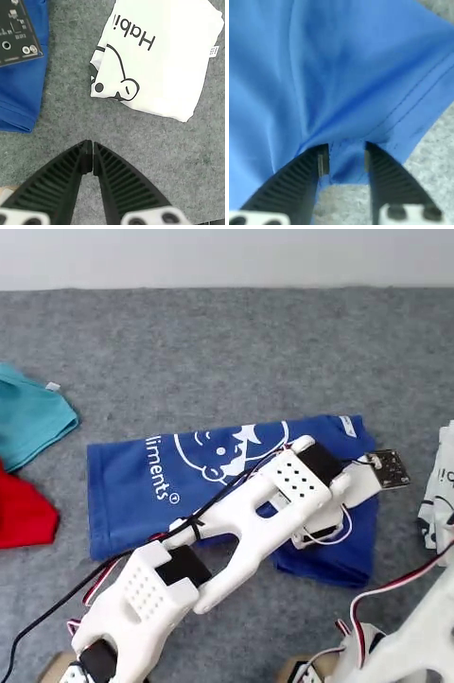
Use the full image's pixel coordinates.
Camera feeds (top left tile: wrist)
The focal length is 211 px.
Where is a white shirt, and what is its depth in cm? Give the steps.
Pixel: (159, 60)
Endpoints: (101, 34), (207, 65)
Span in the image = sqrt((207 - 101)^2 + (65 - 34)^2) = 110 px
Physical span ≈ 14.0 cm
Distance from the camera = focal length * physical span / span in the image = 211 * 14.0 / 110 = 26.9 cm
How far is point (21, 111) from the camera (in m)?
0.232
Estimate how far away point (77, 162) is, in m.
0.110
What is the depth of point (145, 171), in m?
0.301
